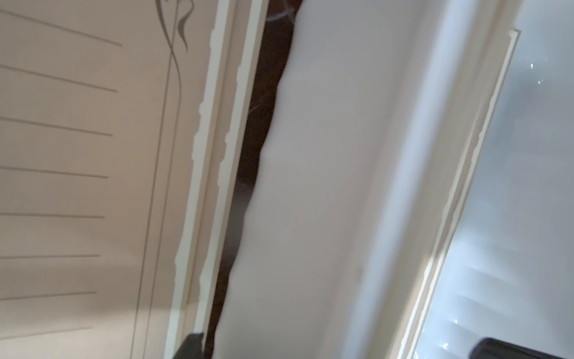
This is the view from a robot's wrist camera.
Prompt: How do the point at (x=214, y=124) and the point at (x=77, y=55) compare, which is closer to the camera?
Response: The point at (x=77, y=55).

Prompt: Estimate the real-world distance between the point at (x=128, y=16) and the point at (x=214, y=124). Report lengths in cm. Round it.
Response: 4 centimetres.

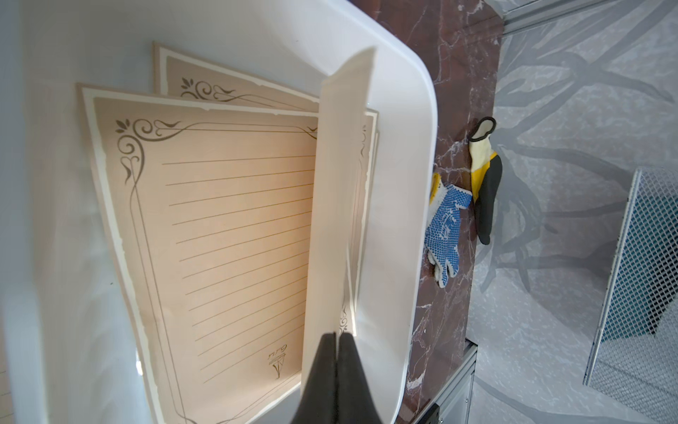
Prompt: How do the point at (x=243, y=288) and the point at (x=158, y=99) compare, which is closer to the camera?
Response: The point at (x=158, y=99).

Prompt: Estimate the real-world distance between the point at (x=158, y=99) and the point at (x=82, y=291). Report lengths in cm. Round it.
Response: 11 centimetres.

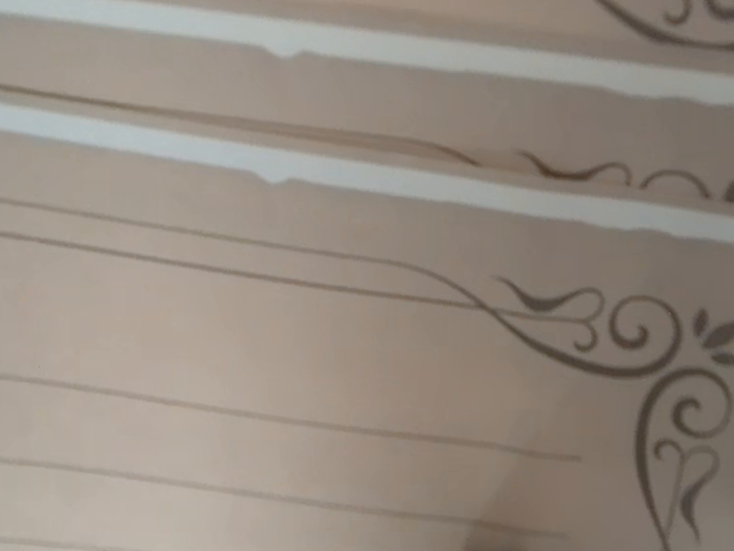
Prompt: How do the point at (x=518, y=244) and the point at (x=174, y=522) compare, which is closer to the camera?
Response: The point at (x=518, y=244).

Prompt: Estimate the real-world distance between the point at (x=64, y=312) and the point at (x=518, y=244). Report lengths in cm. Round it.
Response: 6 centimetres.

